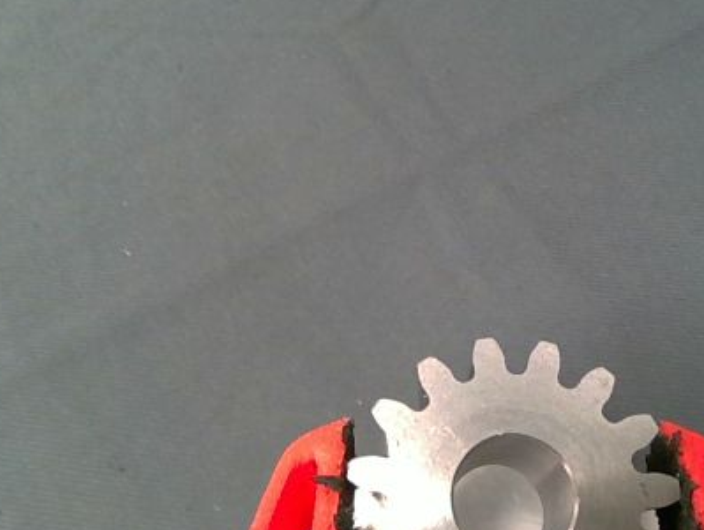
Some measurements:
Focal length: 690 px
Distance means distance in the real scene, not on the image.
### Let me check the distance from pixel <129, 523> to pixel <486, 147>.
12.5 centimeters

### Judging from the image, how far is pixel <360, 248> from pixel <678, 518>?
11.0 centimeters

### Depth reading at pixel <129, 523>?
15.8 centimeters

